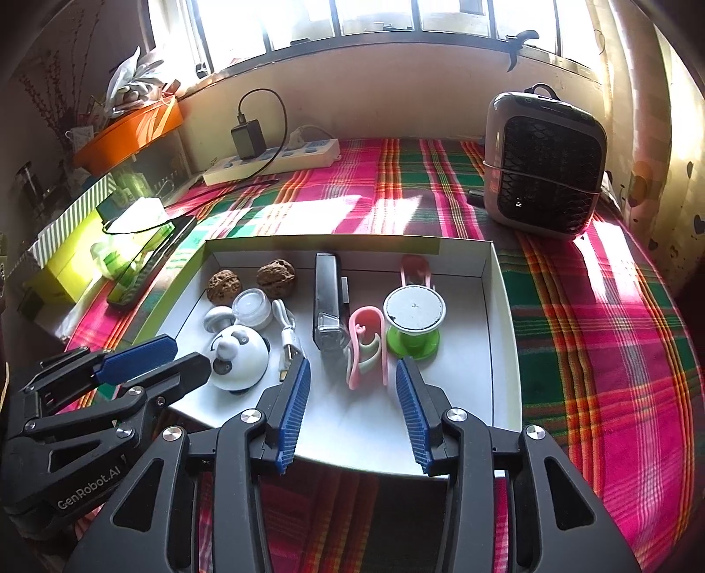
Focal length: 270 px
3D dist pixel x=318, y=374 to pixel x=291, y=128: 0.492 m
camera range gap pixel x=421, y=147 over pixel x=473, y=303: 0.224 m
3D dist pixel x=528, y=279 to pixel x=193, y=242: 0.361 m
pixel x=421, y=147 distance from pixel x=478, y=389: 0.405 m
pixel x=291, y=128 depth: 0.458 m
